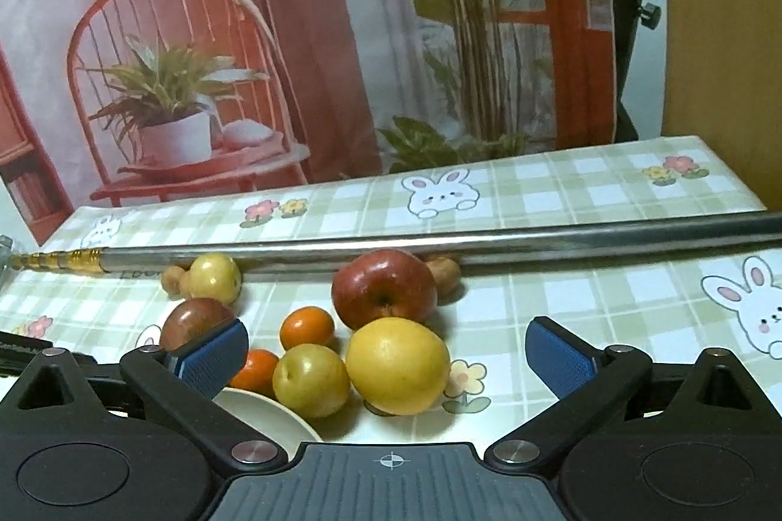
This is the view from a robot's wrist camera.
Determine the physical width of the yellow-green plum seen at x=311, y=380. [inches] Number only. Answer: 1.9
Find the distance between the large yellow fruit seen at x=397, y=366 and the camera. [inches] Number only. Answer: 9.2
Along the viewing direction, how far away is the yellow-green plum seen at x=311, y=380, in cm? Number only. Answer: 24.7
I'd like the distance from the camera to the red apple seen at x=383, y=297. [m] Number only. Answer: 0.285
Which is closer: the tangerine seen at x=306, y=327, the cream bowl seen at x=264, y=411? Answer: cream bowl
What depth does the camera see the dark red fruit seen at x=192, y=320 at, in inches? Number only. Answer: 10.9
